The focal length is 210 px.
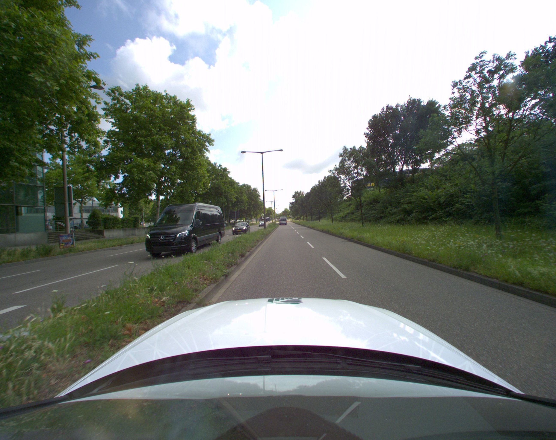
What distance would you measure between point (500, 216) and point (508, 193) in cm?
149

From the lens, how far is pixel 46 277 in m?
6.63

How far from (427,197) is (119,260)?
67.0 ft

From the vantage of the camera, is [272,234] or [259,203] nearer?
[272,234]

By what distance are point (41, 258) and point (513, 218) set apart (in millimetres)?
24331

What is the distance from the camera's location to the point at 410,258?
757 centimetres

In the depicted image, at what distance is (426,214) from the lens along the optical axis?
602 inches

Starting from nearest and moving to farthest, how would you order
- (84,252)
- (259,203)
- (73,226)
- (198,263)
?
(198,263)
(84,252)
(73,226)
(259,203)

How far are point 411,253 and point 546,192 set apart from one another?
8.86 metres

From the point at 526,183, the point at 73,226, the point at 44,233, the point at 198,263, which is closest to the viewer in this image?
the point at 198,263

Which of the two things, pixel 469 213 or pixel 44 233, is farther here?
pixel 44 233

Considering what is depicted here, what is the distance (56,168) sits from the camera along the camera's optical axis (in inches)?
470

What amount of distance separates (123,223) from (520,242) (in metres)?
39.0

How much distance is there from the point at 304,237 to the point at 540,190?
13462mm

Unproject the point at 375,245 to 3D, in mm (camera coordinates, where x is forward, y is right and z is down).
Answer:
(10586, 4767, 1363)

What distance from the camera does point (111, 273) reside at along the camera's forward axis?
6.70 m

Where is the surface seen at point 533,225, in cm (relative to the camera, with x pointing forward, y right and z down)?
(933, 1129, 30)

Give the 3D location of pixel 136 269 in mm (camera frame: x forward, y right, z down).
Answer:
(7116, -4988, 1695)

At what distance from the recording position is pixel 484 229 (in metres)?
11.1

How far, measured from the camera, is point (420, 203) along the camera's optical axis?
16.7m

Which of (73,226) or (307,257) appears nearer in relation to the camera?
(307,257)

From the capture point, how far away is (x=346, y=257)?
27.0 ft

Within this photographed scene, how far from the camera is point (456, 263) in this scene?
5.78 meters
